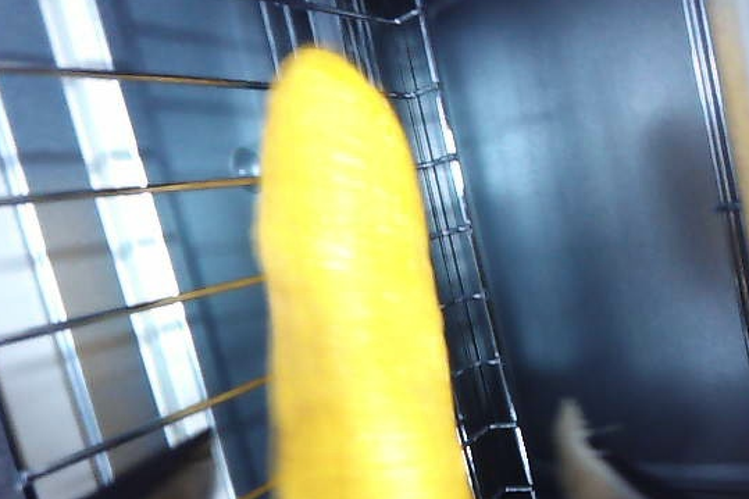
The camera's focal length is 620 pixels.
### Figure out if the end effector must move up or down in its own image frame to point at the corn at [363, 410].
Up.

